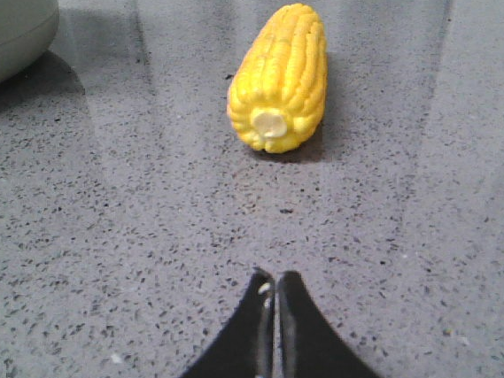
How big a vertical shift, in the gripper's own frame, aims the gripper at the corn at <281, 79>? No need to be exact. Say it as you would aloud.
up forty-four millimetres
Side offset from my fingertips to the corn at <281, 79>? No need to be exact. Say it as you would aloud.
right three millimetres
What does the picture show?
It shows a yellow ear of corn on a speckled grey surface, with dark gripper tips in the foreground.
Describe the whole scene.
A yellow ear of corn, which looks like a toy, lies on a grey speckled surface near the top of the view. Part of a rounded, pale greyish object shows in the upper left corner. The dark tips of a gripper reach in from the bottom edge.
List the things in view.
An ear of corn, part of a rounded pale object, a speckled grey surface and dark gripper tips.
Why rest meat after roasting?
Resting lets the juices settle so that less is lost when the meat is cut.
